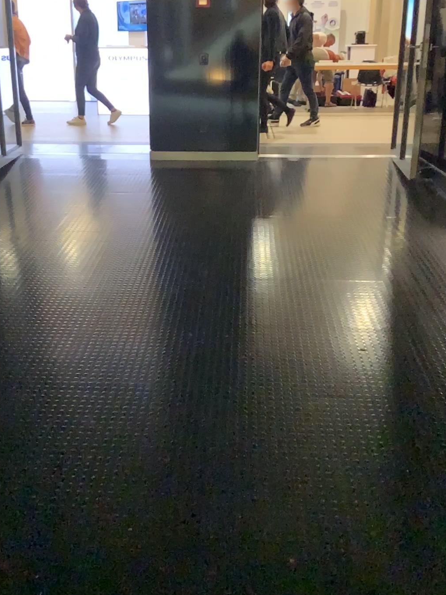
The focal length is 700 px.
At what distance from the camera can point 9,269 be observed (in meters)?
4.09

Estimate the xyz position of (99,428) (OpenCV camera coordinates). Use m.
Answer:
(-0.46, 0.49, 2.63)

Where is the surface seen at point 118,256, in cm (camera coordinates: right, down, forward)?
(-64, -25, 429)

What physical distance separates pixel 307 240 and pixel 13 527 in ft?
9.43

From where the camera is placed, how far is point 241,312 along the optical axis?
140 inches

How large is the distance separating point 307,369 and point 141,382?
0.71m

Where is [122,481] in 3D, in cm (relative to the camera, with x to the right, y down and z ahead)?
(-33, 61, 236)

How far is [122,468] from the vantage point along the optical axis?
242cm

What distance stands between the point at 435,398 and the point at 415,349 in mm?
427

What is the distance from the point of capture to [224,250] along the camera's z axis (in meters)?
4.37

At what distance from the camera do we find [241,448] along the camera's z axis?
2.53m

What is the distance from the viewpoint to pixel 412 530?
7.07ft

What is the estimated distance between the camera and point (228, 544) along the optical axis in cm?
210

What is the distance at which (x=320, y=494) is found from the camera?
231cm

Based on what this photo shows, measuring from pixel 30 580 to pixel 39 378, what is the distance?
1.11 m

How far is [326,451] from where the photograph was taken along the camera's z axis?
8.28ft
